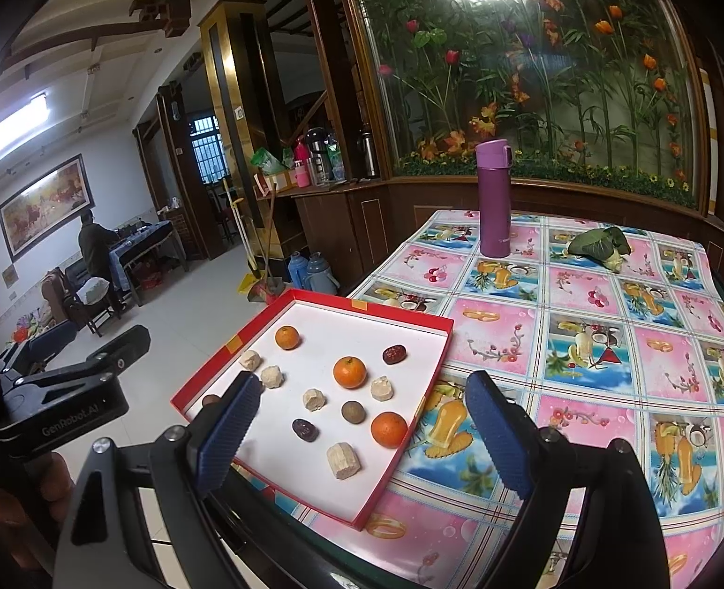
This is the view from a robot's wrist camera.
<question>Give the depth of the surface at (199, 80) relative to the camera. Give it in meters. Roughly is fine.</question>
<answer>Roughly 2.5 metres.</answer>
<question>Give me the depth of the surface at (549, 126). Give it in meters. Roughly is fine.</question>
<answer>1.0 metres.</answer>
<question>What's the spatial distance between the surface at (154, 256) and the surface at (186, 122) (meters)? Roughly is fine.</question>
<answer>Just about 2.0 metres.</answer>
<question>Between the surface at (186, 122) and the surface at (389, 128), which is at greater depth?</question>
<answer>The surface at (186, 122) is the farther one.</answer>
